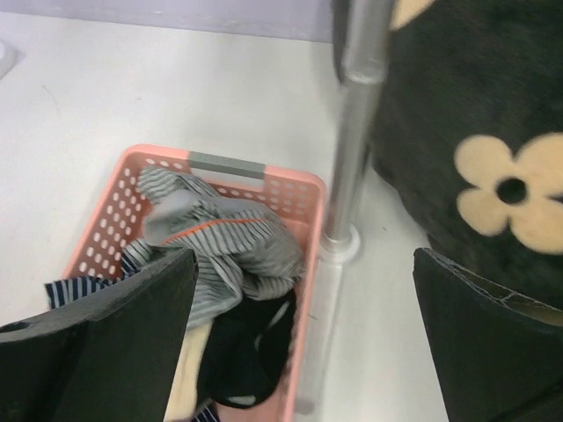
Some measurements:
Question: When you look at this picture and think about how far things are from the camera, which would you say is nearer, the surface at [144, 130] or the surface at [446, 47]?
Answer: surface at [446, 47]

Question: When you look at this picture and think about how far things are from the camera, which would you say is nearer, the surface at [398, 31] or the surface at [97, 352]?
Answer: surface at [97, 352]

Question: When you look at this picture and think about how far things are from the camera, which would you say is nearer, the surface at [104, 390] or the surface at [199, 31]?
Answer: surface at [104, 390]

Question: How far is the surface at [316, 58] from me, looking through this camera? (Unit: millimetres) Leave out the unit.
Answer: 592

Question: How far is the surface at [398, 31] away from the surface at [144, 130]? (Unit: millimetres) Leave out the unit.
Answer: 343

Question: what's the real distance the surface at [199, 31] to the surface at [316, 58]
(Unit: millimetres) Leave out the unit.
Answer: 192

